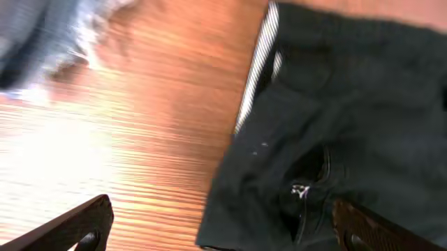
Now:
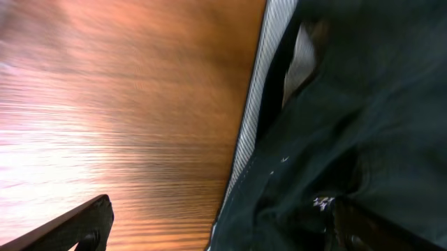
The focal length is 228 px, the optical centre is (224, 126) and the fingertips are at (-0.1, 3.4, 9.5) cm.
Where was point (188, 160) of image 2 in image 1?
[195, 142]
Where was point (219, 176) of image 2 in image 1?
[218, 157]
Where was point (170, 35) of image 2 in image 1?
[196, 50]
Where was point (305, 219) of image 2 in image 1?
[285, 204]
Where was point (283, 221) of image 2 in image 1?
[266, 200]
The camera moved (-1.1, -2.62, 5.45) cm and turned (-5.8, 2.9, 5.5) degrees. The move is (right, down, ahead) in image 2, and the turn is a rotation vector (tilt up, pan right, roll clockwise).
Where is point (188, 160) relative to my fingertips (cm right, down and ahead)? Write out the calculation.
Match in image 1: (195, 142)
Lens distortion: small
With the camera's turn undone = (195, 142) rotated by (5.8, -2.9, -5.5) degrees = (184, 122)
Disparity in y = 122 - 160 = -38 px
Pixels from centre = 122 - 126 = -4 px
Depth = (focal length · move down - pixels from centre · move ahead) / disparity = (228 · (-2.62) - (-4) · 5.45) / (-38) = (-597.36 - (-21.8)) / (-38) = -575.56 / (-38) = 15.1 cm
Right of the camera = (x - centre x) · depth / focal length = (188 - 224) · 15.1 / 228 = -2.4 cm
Down from the camera = (y - centre y) · depth / focal length = (160 - 126) · 15.1 / 228 = 2.3 cm
Offset = (right, down, depth) - fingertips = (-2.4, 2.3, 15.1) - (-0.1, 3.4, 9.5) = (-2.3, -1.1, 5.6) cm
Would closing now pinch that exact spot? no
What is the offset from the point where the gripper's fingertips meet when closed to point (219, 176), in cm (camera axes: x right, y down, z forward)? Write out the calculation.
Match in image 1: (218, 157)
Lens distortion: small
With the camera's turn undone = (218, 157) rotated by (5.8, -2.9, -5.5) degrees = (208, 135)
Disparity in y = 135 - 176 = -41 px
Pixels from centre = 135 - 126 = 9 px
Depth = (focal length · move down - pixels from centre · move ahead) / disparity = (228 · (-2.62) - 9 · 5.45) / (-41) = (-597.36 - 49.05) / (-41) = -646.41 / (-41) = 15.8 cm
Right of the camera = (x - centre x) · depth / focal length = (219 - 224) · 15.8 / 228 = -0.3 cm
Down from the camera = (y - centre y) · depth / focal length = (176 - 126) · 15.8 / 228 = 3.5 cm
Offset = (right, down, depth) - fingertips = (-0.3, 3.5, 15.8) - (-0.1, 3.4, 9.5) = (-0.2, 0.1, 6.3) cm
Would closing now pinch that exact spot? no
